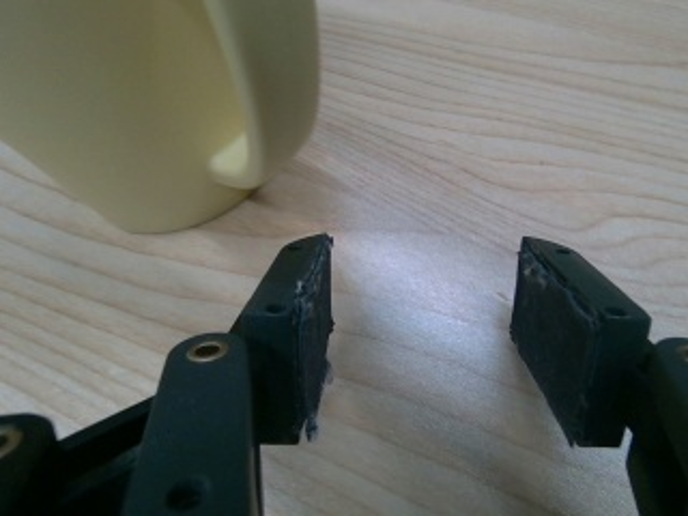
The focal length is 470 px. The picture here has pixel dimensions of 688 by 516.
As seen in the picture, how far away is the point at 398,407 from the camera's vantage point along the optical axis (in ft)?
0.342

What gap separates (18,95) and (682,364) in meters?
0.119

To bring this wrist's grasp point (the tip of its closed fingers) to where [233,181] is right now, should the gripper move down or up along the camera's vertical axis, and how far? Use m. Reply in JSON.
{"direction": "up", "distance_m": 0.025}

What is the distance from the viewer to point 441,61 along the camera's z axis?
15.9 centimetres

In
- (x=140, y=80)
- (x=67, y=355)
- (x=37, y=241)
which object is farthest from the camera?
(x=37, y=241)

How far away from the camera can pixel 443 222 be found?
12.6cm

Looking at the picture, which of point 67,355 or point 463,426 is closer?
point 463,426

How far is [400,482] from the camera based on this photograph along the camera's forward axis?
3.80 inches

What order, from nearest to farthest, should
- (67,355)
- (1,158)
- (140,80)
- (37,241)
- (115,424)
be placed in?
(115,424)
(140,80)
(67,355)
(37,241)
(1,158)

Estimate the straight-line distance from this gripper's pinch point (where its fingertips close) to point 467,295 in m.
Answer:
0.013

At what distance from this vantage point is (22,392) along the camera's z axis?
122 millimetres

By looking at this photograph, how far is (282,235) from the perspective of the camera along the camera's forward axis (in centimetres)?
13.3

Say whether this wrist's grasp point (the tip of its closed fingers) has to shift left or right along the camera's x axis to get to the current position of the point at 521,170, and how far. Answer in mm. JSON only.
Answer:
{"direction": "right", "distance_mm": 32}

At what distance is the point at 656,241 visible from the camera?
113 mm

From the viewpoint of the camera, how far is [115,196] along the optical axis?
12.1 centimetres

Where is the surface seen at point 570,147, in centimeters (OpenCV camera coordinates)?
(6.7, -3.3, 13.2)

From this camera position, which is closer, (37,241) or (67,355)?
(67,355)

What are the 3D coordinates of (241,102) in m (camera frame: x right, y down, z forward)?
(-0.016, -0.025, 0.078)

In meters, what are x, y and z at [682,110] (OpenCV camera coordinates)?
(0.102, -0.045, 0.132)

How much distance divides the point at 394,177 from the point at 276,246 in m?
0.039

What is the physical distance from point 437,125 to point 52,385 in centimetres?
12.6

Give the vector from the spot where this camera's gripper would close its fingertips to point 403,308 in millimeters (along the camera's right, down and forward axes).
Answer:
(-4, 6, 5)

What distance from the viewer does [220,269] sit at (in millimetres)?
130

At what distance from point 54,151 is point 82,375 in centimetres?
5.4

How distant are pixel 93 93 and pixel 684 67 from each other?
0.547 feet

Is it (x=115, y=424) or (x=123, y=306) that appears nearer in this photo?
(x=115, y=424)

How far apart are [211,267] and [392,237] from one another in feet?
0.164
